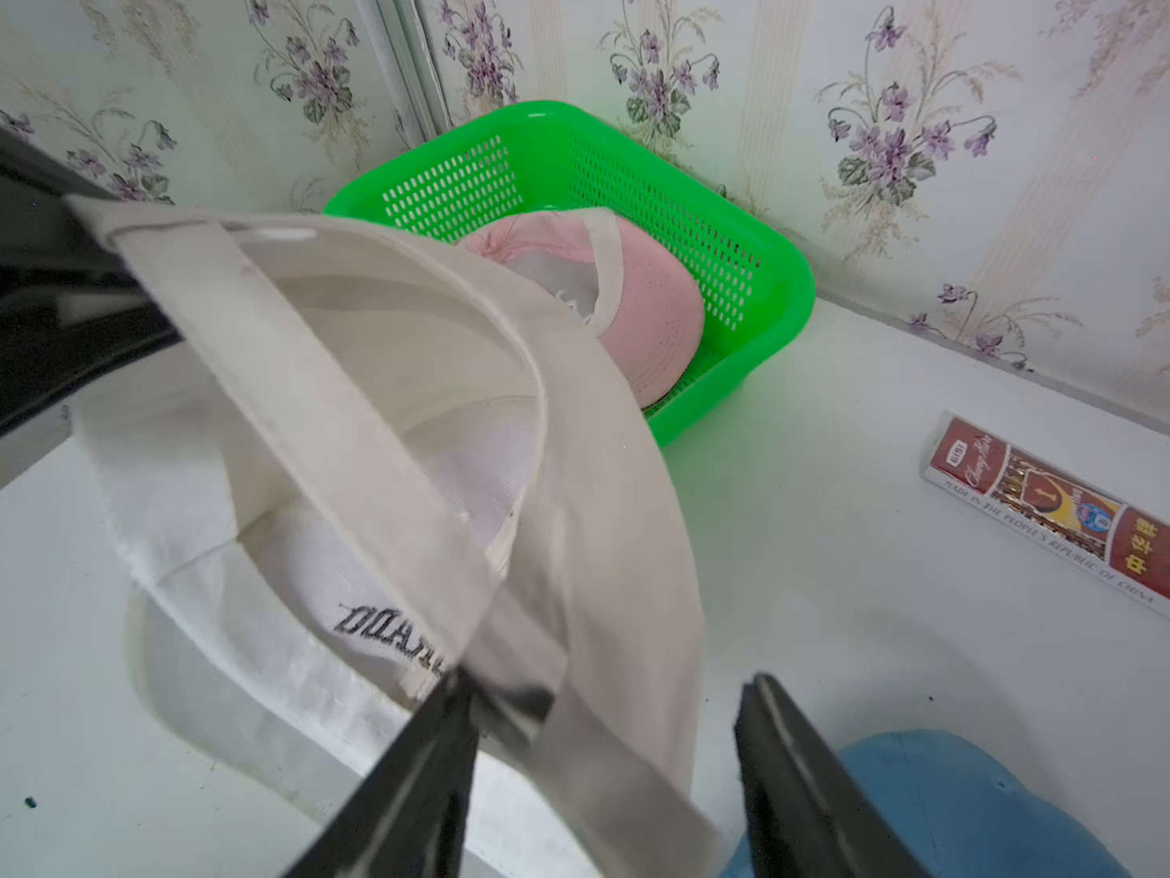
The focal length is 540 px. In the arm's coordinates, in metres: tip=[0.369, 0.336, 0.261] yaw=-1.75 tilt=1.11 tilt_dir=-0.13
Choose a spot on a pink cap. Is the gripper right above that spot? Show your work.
Pink cap: at (649, 303)
Spot straight below the gripper: (639, 792)
Offset right in the picture ≈ 0.020 m
Offset up in the picture ≈ 0.321 m
Picture right, in the arm's axes = (cos(yaw), sin(yaw)) = (cos(-1.75), sin(-1.75)) = (-0.178, -0.984)
Picture up, in the arm's axes = (-sin(yaw), cos(yaw)) = (0.984, -0.178)
Move = offset right × picture right + offset up × picture up = 0.020 × (-0.178, -0.984) + 0.321 × (0.984, -0.178) = (0.312, -0.077) m
Goal = tip + move = (0.369, 0.336) + (0.312, -0.077) = (0.681, 0.259) m
Length of the move = √(0.312² + (-0.077)²) = 0.321 m
Lined up (within 0.02 m)? 0.321 ≥ 0.02, so no
